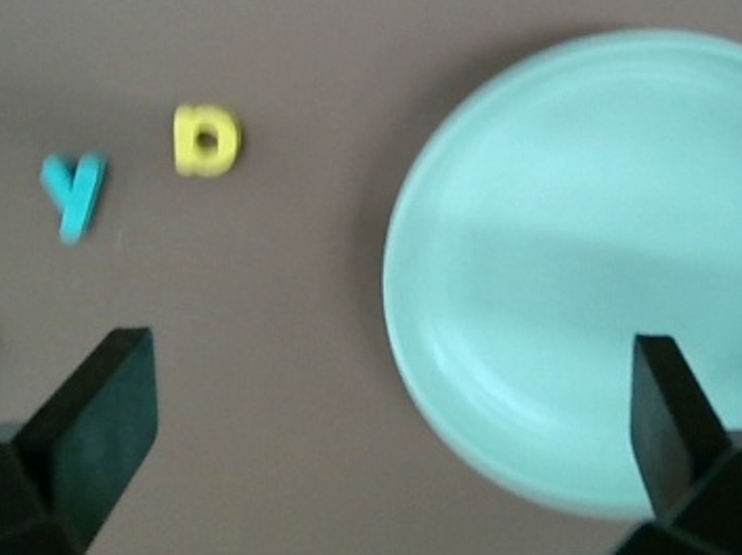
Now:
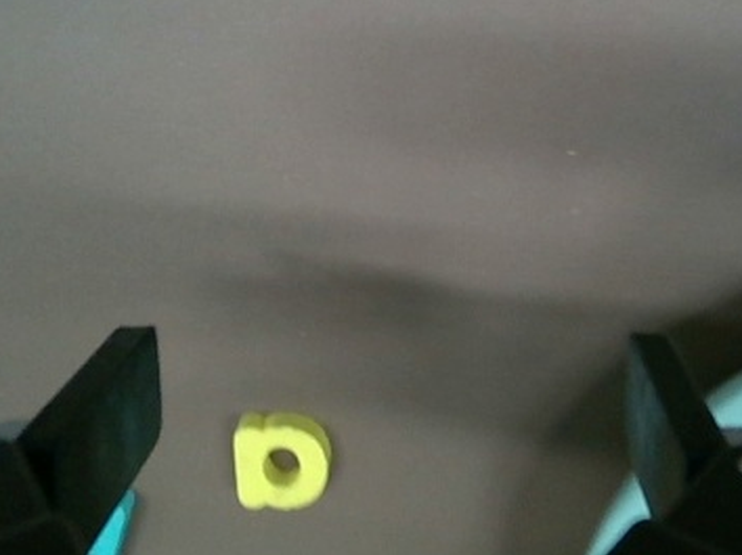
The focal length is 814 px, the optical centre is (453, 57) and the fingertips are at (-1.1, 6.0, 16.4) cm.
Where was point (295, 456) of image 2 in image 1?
[215, 137]
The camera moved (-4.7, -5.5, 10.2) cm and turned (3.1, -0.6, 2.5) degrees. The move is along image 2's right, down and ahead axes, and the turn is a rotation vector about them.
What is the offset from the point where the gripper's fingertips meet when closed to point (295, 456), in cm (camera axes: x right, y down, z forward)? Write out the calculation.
In image 1: (215, 137)
Lens distortion: small
Corrected for the turn = (215, 137) rotated by (-3.1, 0.6, -2.5) degrees = (227, 192)
Shift in y = 192 - 456 = -264 px
Pixels from centre = 192 - 57 = 135 px
Depth = (focal length × move down - pixels from centre × move ahead) / shift = (814 × (-5.5) - 135 × 10.2) / (-264) = (-4477 - 1377) / (-264) = -5854 / (-264) = 22.2 cm
Right of the camera = (x - centre x) × depth / focal length = (295 - 453) × 22.2 / 814 = -4.3 cm
Down from the camera = (y - centre y) × depth / focal length = (456 - 57) × 22.2 / 814 = 10.9 cm
From the fingertips = (right, down, depth) - fingertips = (-4.3, 10.9, 22.2) - (-1.1, 6.0, 16.4) = (-3.2, 4.9, 5.8) cm
Would the fingertips close on that exact spot? no
